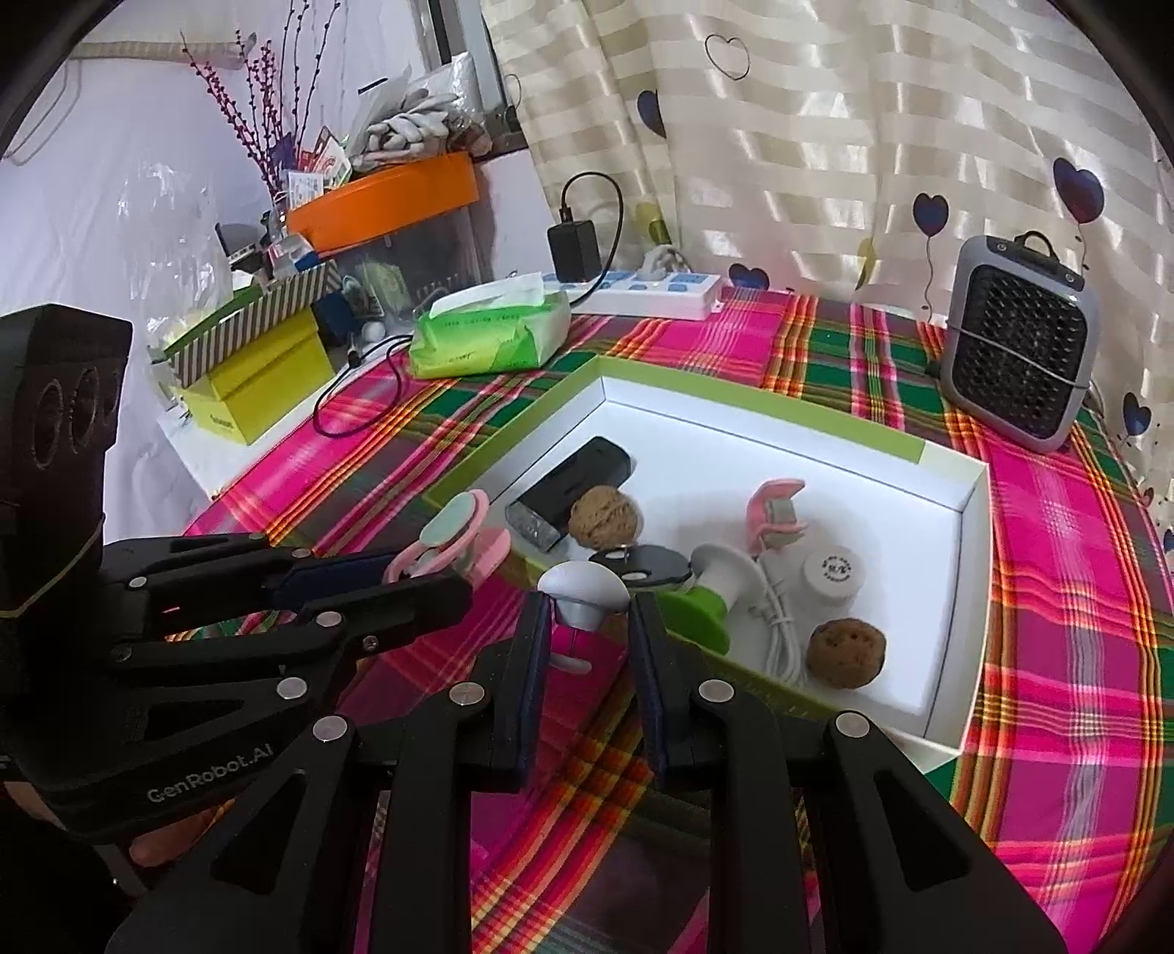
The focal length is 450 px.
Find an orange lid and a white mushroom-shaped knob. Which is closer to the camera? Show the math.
Orange lid: pixel (382, 195), depth: about 39.3 cm
White mushroom-shaped knob: pixel (584, 584), depth: about 11.6 cm
Comparison: 11.6 < 39.3
Closer: white mushroom-shaped knob
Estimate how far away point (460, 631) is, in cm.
19.0
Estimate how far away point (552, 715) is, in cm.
15.6
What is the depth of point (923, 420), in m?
0.24
